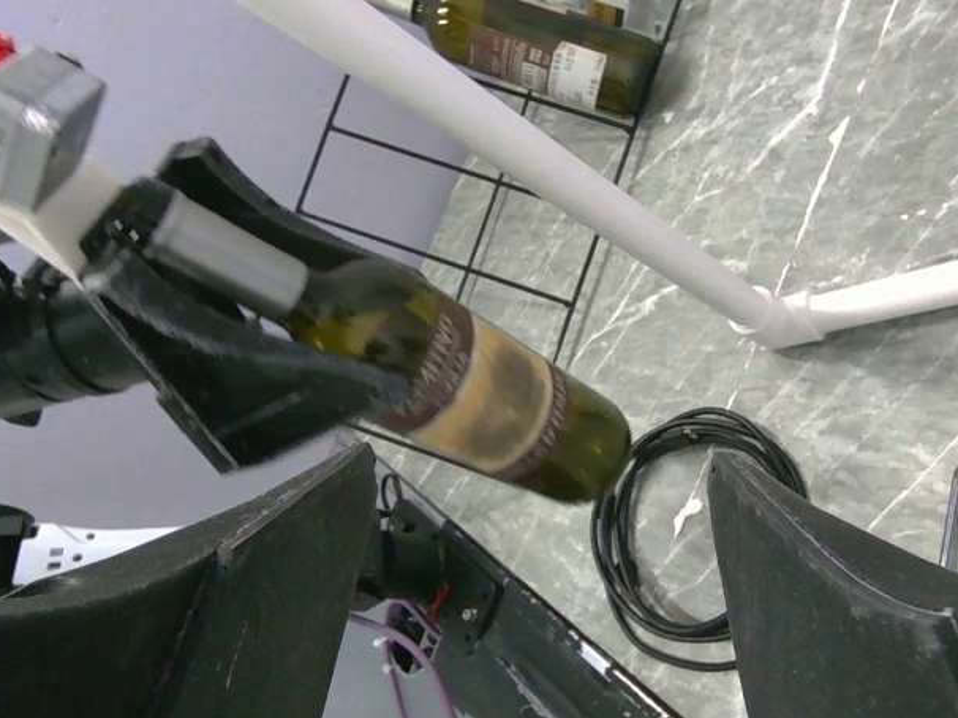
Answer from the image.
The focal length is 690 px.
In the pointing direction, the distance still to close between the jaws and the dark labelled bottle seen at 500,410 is 12.3 cm.
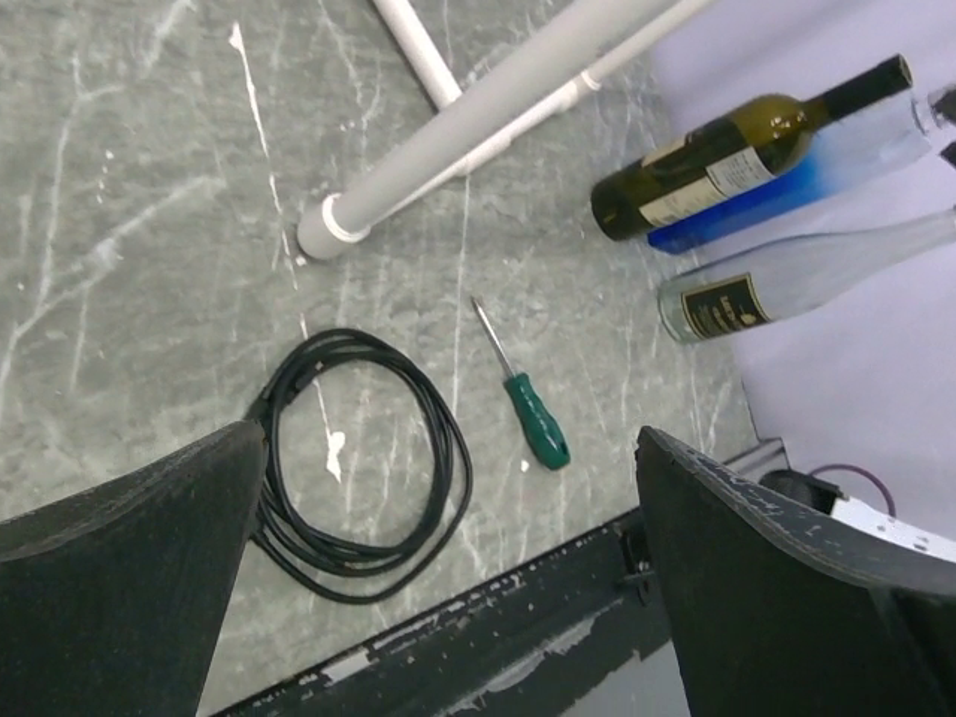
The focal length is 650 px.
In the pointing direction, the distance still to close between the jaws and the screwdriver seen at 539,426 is 21.6 cm.
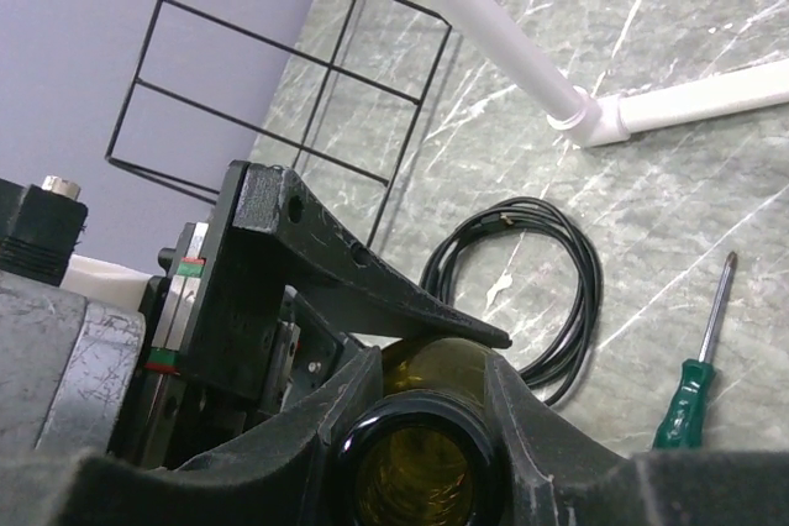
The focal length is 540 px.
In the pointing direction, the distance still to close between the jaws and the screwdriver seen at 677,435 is 6.3 cm.
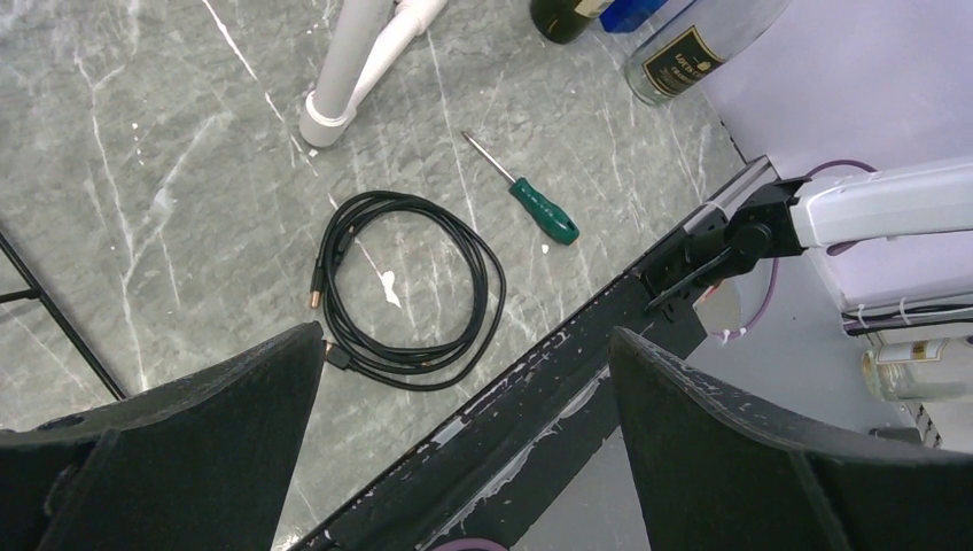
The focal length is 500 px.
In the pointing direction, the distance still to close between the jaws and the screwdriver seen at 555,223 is 28.5 cm.
